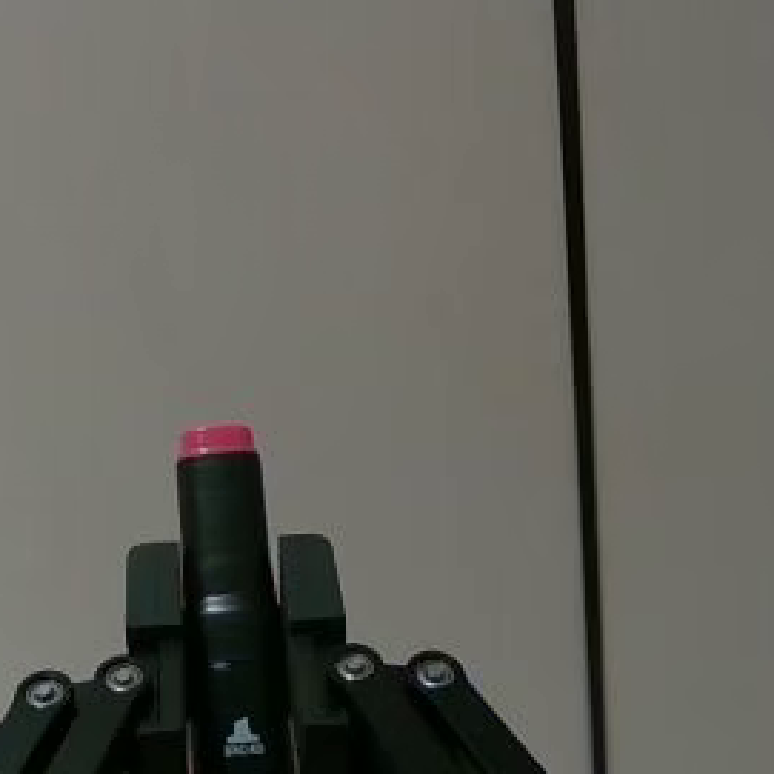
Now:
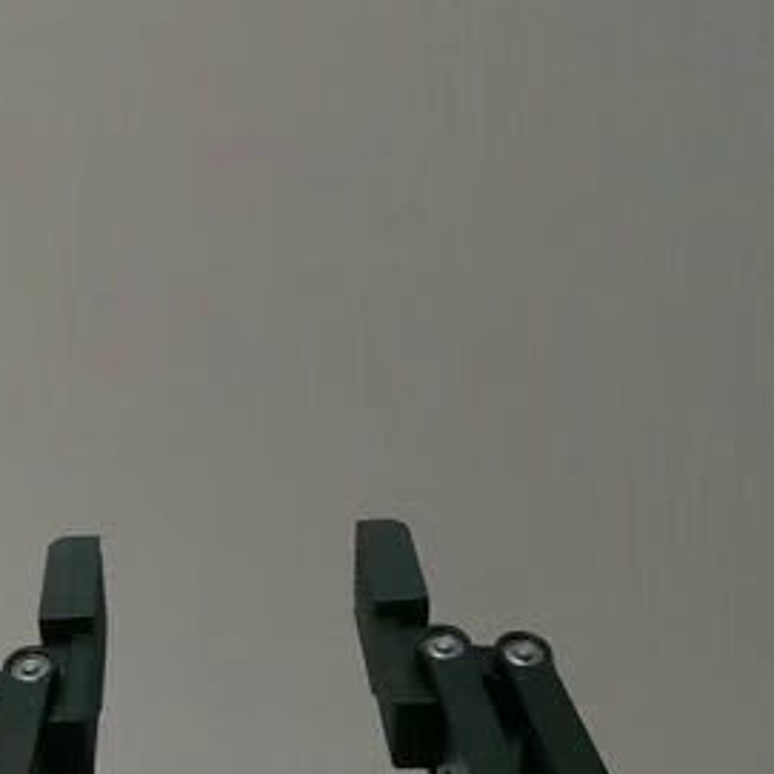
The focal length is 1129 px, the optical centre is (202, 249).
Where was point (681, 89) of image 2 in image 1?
[138, 349]
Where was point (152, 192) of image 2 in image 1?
out of view
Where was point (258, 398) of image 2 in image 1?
out of view
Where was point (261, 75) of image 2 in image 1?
out of view
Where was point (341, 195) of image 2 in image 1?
out of view
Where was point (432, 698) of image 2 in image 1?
on the gripper
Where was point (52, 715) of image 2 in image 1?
on the gripper
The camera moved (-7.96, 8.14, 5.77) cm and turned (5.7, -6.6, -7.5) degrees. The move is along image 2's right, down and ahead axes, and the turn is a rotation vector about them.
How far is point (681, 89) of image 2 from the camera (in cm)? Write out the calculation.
In image 1: (138, 349)
Lens distortion: small
Without the rotation = (138, 349) rotated by (-5.7, 6.6, 7.5) degrees = (248, 462)
Shift in x = 248 − 681 = -433 px
Pixels from centre = 248 − 202 = 46 px
Depth = (focal length × move right − pixels from centre × move ahead) ÷ shift = (1129 × (-7.96) − 46 × 5.77) ÷ (-433) = (-8986.84 − 265.42) ÷ (-433) = -9252.26 ÷ (-433) = 21.4 cm
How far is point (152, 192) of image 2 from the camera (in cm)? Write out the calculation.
In image 1: out of view, so can't triangulate
Depth by eye ≈ 26.6 cm
